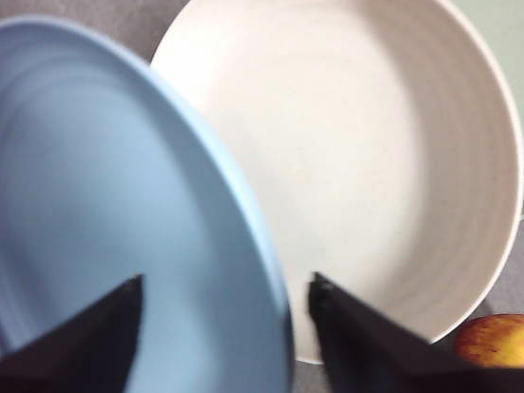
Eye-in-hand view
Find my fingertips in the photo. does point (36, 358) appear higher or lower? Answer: lower
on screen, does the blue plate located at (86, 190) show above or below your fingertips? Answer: above
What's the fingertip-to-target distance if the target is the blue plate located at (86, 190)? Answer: ~8.2 centimetres
